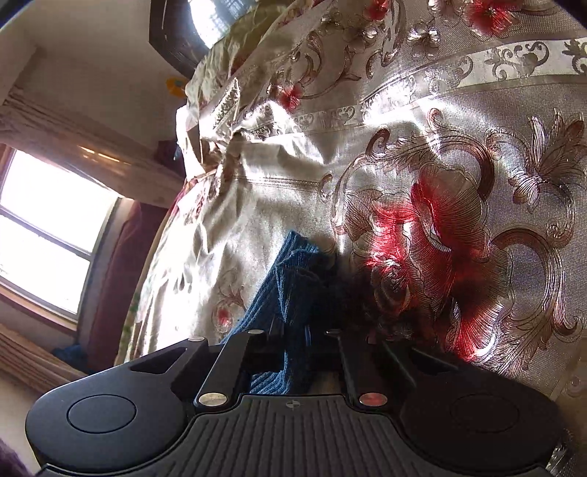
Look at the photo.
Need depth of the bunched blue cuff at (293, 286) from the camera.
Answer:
10.7 cm, roughly.
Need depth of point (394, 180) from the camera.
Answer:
12.8 cm, roughly.
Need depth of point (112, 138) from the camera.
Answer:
159.7 cm, roughly.
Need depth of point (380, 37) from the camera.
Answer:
12.7 cm, roughly.
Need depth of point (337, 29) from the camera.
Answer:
14.9 cm, roughly.
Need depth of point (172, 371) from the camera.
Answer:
6.4 cm, roughly.
